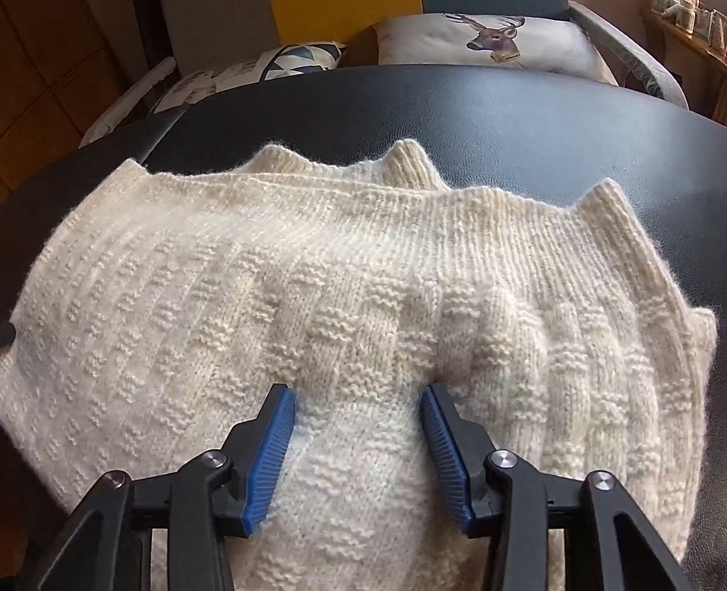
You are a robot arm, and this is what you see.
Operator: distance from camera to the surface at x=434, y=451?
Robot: The surface at x=434, y=451 sits about 9.4 centimeters away.
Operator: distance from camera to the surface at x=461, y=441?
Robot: The surface at x=461, y=441 sits about 8.2 centimeters away.
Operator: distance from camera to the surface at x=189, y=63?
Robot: The surface at x=189, y=63 sits about 79.5 centimeters away.
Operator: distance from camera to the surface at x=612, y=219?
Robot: The surface at x=612, y=219 sits about 12.9 centimeters away.
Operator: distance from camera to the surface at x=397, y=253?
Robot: The surface at x=397, y=253 sits about 15.3 centimeters away.
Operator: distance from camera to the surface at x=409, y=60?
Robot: The surface at x=409, y=60 sits about 55.0 centimeters away.
